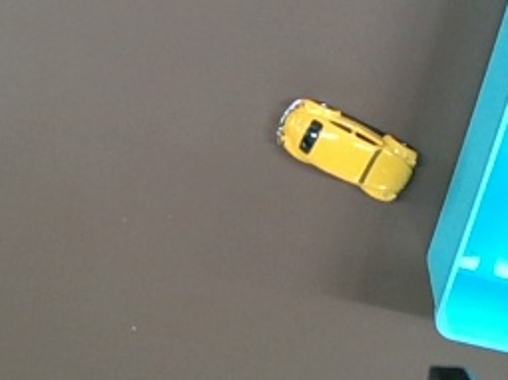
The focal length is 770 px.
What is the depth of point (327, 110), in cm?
59.0
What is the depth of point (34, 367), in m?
0.661
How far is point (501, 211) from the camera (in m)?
0.615
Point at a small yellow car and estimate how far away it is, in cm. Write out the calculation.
Location: (319, 136)
Edge pixels: (281, 117), (410, 180)
Size in pixels = sqrt((410 - 281)^2 + (180 - 117)^2) = 144 px
Actual size ≈ 11.0 cm
Distance from the camera = focal length * actual size / size in pixels = 770 * 11.0 / 144 = 58.8 cm
